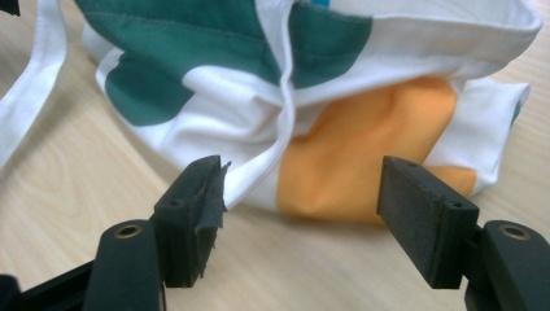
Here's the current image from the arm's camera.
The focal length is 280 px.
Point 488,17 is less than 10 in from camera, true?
Yes.

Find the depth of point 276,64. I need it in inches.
5.8 in.

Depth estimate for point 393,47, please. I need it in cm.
14.2 cm.

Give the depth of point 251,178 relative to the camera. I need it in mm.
138 mm.

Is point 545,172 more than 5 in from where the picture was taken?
Yes.

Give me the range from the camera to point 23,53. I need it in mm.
297 mm.

